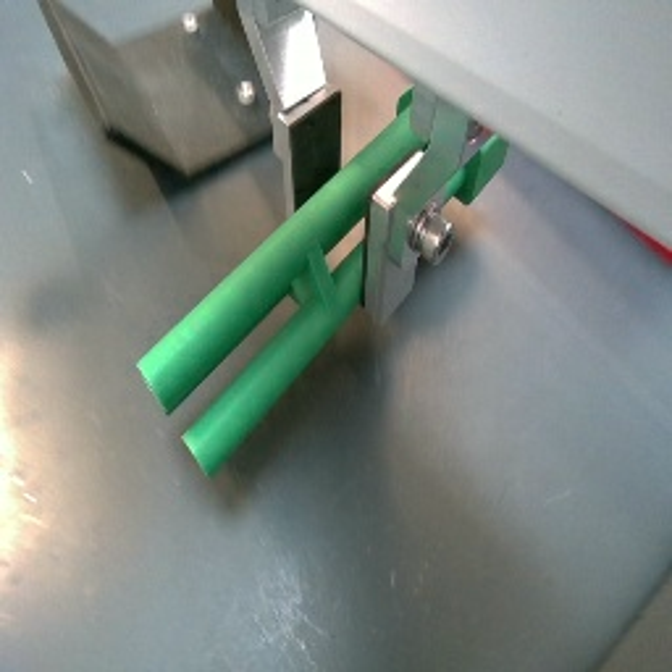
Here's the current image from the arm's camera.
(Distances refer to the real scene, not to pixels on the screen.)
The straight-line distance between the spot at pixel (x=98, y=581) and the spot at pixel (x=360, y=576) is 79 millimeters.
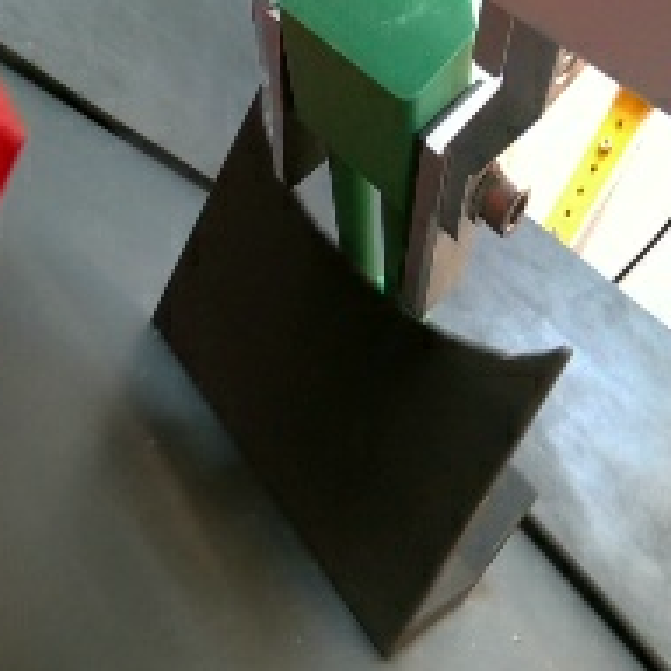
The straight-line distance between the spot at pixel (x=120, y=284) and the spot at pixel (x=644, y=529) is 320 millimeters.
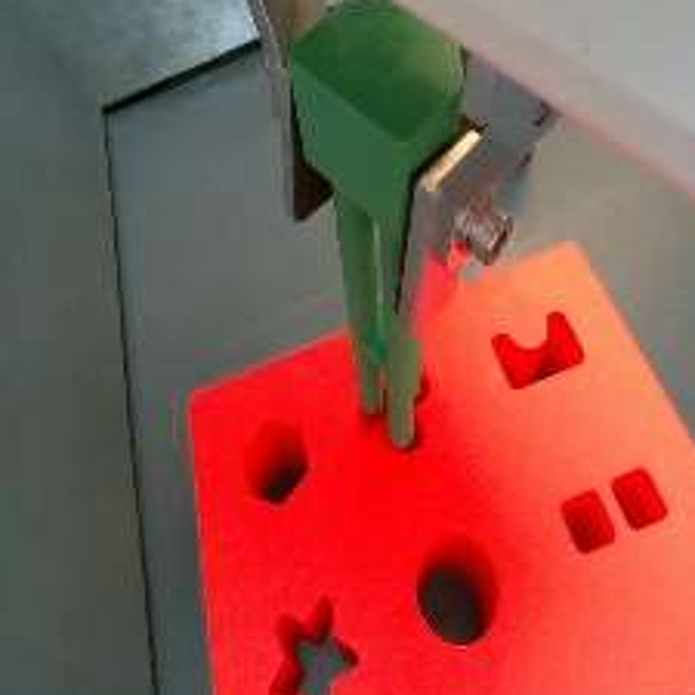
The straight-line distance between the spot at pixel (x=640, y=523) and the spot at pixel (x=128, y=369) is 314 millimeters.
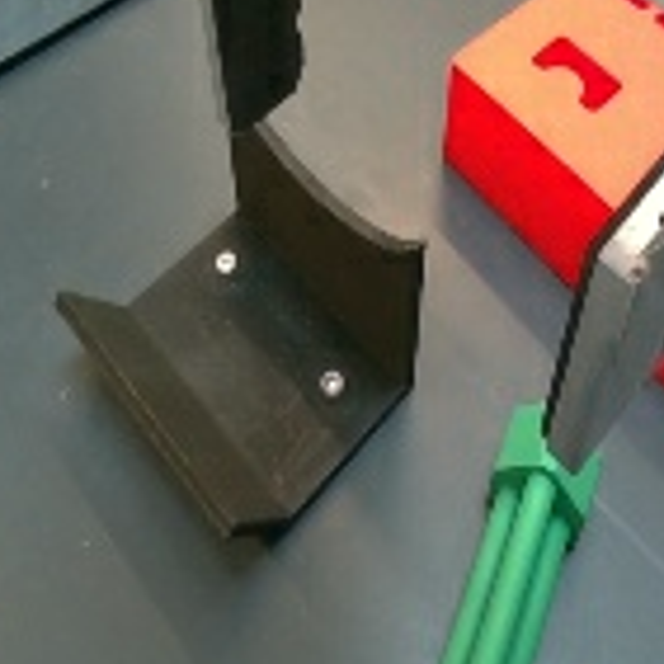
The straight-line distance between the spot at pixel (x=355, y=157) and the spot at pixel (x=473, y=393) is 131 millimeters.
